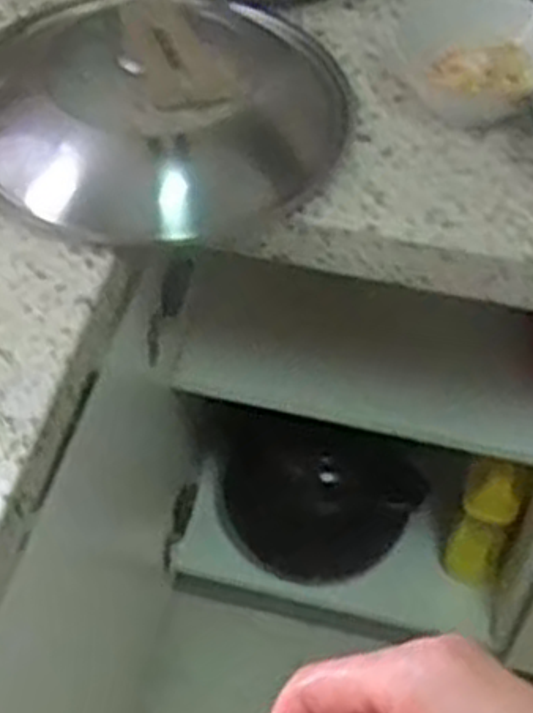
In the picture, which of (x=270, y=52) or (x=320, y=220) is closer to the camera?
(x=320, y=220)

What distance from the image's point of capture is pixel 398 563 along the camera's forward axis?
1384mm

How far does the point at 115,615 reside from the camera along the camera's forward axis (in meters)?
1.389

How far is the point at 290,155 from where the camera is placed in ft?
2.994

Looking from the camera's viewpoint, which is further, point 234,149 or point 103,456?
point 103,456

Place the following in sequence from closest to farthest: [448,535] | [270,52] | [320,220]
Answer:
[320,220], [270,52], [448,535]

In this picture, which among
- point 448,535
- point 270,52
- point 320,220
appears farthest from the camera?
point 448,535

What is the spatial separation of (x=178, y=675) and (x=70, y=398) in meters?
0.745

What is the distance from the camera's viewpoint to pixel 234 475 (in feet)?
4.401

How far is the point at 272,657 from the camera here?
1.420 m

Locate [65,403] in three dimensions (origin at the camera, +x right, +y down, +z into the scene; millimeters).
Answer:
(-136, 32, 752)

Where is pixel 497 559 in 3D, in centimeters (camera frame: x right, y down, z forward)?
(26.6, 23.6, 133.4)

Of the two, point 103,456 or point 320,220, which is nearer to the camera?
point 320,220

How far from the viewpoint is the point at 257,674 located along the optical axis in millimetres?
1417

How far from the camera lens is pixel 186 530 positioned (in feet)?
4.419

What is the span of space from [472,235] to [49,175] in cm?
32.9

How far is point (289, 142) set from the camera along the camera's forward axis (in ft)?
3.004

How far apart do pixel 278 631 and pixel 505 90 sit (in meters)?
0.784

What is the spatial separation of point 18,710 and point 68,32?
31.81 inches

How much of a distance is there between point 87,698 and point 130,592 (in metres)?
0.138

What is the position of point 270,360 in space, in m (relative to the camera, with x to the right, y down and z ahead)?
(0.003, 0.004, 1.154)

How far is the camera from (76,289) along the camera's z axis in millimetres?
786

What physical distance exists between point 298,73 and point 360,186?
5.43 inches
